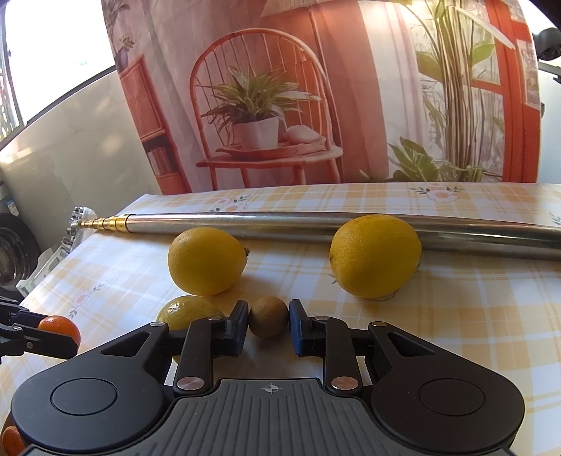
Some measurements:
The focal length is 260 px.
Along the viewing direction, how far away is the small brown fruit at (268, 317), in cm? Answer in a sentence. The distance between the lens and the small brown fruit at (268, 317) is 13.4 centimeters.
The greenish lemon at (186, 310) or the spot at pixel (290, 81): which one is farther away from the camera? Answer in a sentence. Of the two, the greenish lemon at (186, 310) and the spot at pixel (290, 81), the farther is the spot at pixel (290, 81).
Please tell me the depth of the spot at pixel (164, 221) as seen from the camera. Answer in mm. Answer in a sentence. The range from the camera to the spot at pixel (164, 221) is 316 millimeters.
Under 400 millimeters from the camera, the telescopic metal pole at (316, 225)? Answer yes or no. yes
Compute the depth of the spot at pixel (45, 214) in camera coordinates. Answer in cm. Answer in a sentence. Along the camera's viewing axis, the spot at pixel (45, 214) is 101.6 centimeters out.
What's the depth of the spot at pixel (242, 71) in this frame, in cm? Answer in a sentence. The range from the camera to the spot at pixel (242, 71) is 55.2 centimeters.
